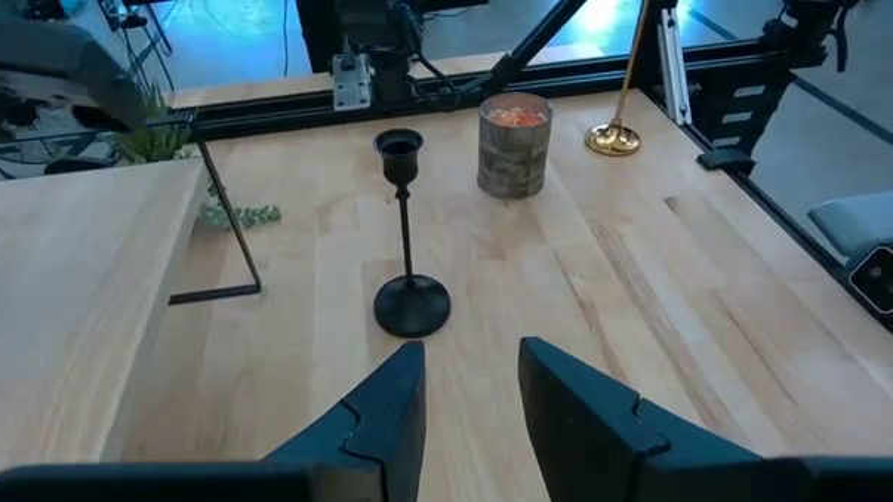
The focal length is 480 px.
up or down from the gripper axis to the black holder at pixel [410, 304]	Down.
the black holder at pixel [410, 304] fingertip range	31 centimeters.
